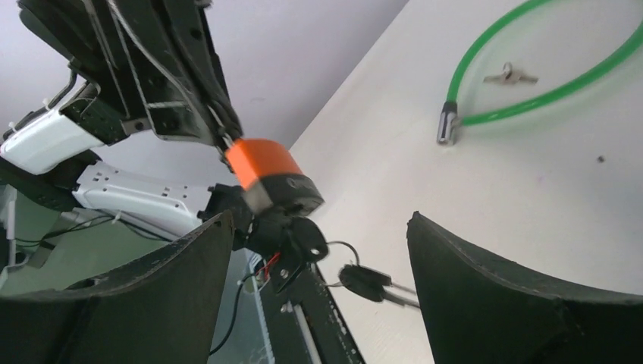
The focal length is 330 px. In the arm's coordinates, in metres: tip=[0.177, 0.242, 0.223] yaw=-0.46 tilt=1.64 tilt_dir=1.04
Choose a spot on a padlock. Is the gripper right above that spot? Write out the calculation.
Padlock: at (265, 171)
Going straight down, the gripper lands at: (518, 337)
Gap right in the picture: about -0.010 m
Gap up in the picture: about 0.021 m
Picture right, in the arm's axes = (cos(yaw), sin(yaw)) = (cos(-0.46), sin(-0.46)) = (0.896, -0.444)
Picture up, in the arm's axes = (-sin(yaw), cos(yaw)) = (0.444, 0.896)
Move = gap right * picture right + gap up * picture up = -0.010 * (0.896, -0.444) + 0.021 * (0.444, 0.896) = (0.000, 0.023) m
Target = tip + move = (0.177, 0.242) + (0.000, 0.023) = (0.177, 0.265) m
Distance to move = sqrt(0.000^2 + 0.023^2) = 0.023 m
Lined up (within 0.02 m)? 0.023 >= 0.02, so no
